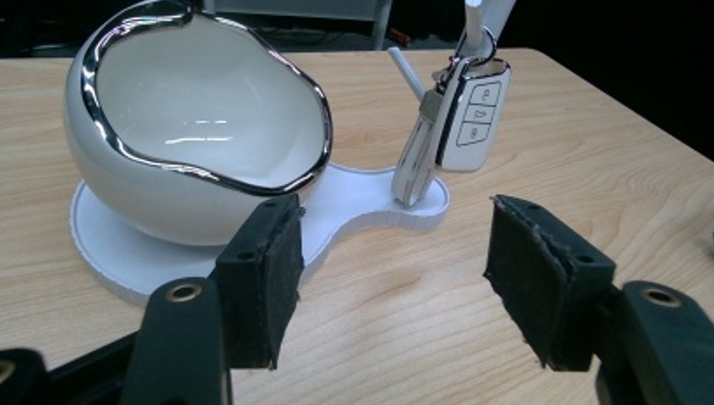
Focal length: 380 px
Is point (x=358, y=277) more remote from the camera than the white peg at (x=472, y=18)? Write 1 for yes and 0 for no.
1

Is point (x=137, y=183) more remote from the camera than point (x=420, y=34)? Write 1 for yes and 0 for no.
0

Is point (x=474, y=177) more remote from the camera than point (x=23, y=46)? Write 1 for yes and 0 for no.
0

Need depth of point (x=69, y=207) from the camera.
24.6 cm

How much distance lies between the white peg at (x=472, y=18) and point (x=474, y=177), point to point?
19.6 cm

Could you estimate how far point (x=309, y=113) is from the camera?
24.7 cm

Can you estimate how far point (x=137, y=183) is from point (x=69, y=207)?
12.3 cm

